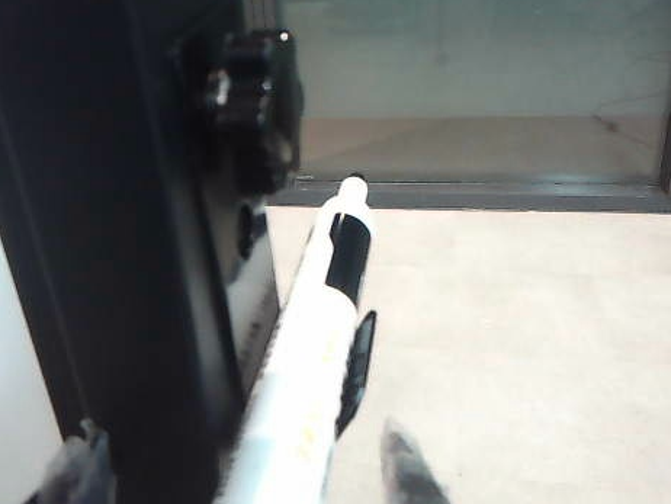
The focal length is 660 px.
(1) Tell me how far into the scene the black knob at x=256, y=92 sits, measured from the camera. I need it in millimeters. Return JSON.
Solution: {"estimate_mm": 85}
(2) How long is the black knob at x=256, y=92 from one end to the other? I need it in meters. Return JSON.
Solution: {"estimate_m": 0.023}
